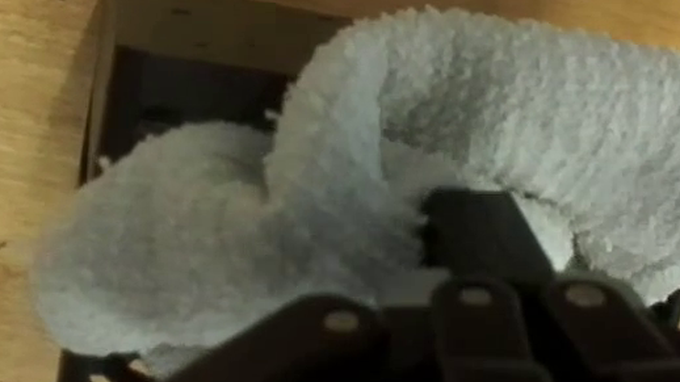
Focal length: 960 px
What's the depth of the point at <46, 122> in this frame, in cm? A rough figure will do. Tell me briefly.
31 cm, roughly.
distance camera the point at <600, 59>
Answer in cm. A rough figure will do. Tell me briefly.
Close to 17 cm.
Is the rumpled white towel at <587, 106> more distant from the camera than 8 cm?
yes
Let me know the depth of the point at <209, 11>. Answer in cm. A rough figure will do. Tell me briefly.
Maybe 28 cm.
How far from the camera would you say the point at <49, 31> is, in cm? A rough figure will do. Tell me briefly.
About 30 cm from the camera.
What's the distance between the point at <49, 31> and the rumpled white towel at <587, 106>, in cm? A rough figure will do. Tell me briefly.
My estimate is 19 cm.
Estimate depth: the point at <550, 129>. Answer in cm. A rough figure will do. Tell me briefly.
The point at <550, 129> sits about 17 cm away.
